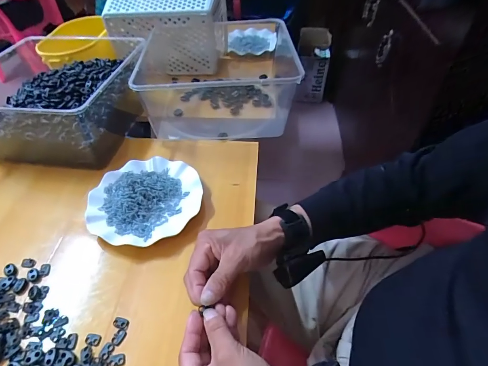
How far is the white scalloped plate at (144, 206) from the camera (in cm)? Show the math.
Edge pixels: (87, 201), (201, 201)
Real span ≈ 18.9 cm
Apparent span = 201 - 87 = 114 px
Focal length ≈ 310 px
Distance from the camera = focal length * real span / apparent span = 310 * 18.9 / 114 = 51.4 cm
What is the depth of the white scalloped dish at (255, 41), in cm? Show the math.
Edge pixels: (227, 41), (277, 41)
Real span ≈ 15.3 cm
Apparent span = 277 - 227 = 50 px
Distance from the camera = focal length * real span / apparent span = 310 * 15.3 / 50 = 94.9 cm
